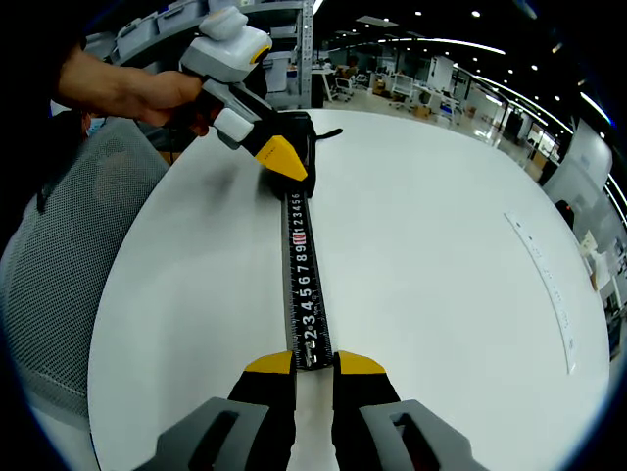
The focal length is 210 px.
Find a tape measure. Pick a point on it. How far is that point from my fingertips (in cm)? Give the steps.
Where the fingertips would meet: pixel (322, 345), depth ≈ 12.5 cm
Tape measure: pixel (310, 345), depth ≈ 11.3 cm
Ahead = object depth - fingertip depth = 11.3 - 12.5 = -1.2 cm
Right of the fingertips ≈ -0.8 cm
Down from the fingertips ≈ -0.6 cm
Straight-line distance = √(ahead² + right² + down²) = √((-1.2)² + (-0.8)² + (-0.6)²) = 1.6 cm
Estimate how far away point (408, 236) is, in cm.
19.7
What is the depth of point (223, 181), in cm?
24.8
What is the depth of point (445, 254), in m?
0.185
